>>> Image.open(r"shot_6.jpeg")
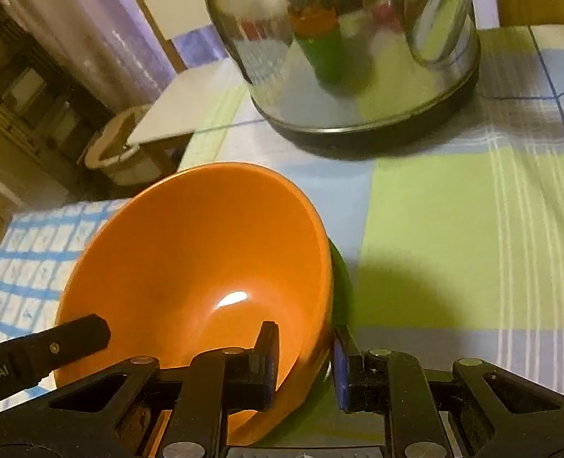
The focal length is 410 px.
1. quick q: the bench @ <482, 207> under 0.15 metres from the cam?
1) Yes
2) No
2
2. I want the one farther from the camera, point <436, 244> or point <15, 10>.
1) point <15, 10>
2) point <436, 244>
1
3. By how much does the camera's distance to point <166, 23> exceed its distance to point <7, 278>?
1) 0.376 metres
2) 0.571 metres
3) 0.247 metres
3
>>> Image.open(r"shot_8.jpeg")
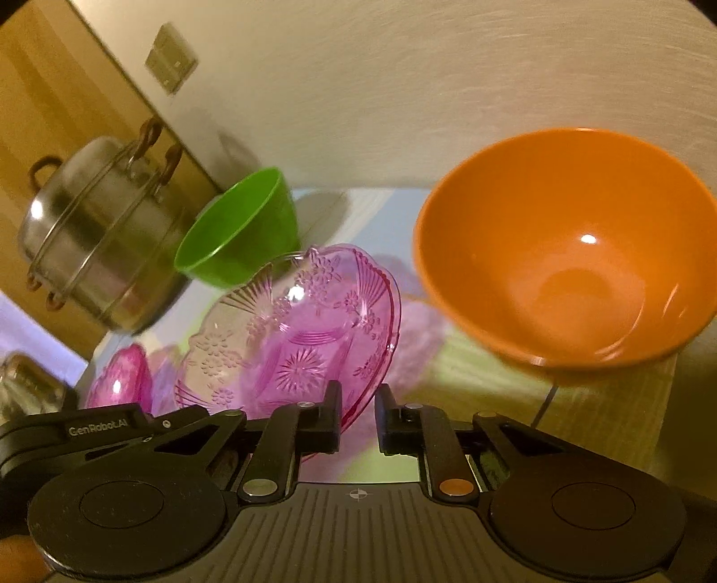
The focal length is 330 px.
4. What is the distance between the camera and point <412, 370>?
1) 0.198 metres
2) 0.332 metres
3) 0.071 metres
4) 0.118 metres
1
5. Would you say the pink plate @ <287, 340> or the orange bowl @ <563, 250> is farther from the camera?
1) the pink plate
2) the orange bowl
1
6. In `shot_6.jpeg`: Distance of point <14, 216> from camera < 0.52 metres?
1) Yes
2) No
2
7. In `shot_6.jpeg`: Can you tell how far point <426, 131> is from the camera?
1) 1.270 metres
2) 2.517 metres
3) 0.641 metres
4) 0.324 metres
4
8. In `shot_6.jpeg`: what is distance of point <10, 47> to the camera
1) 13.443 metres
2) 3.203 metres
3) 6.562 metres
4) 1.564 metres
4
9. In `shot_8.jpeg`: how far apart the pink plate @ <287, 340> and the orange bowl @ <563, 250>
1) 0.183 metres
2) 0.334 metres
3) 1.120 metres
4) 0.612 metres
1
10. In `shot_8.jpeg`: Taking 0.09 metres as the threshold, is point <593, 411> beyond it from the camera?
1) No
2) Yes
2
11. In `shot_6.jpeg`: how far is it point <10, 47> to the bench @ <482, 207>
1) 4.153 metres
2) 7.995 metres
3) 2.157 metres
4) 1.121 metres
3
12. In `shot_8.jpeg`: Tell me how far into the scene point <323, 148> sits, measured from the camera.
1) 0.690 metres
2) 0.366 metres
2
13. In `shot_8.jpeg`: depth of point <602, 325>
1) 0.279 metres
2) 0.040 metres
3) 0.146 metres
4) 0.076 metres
3
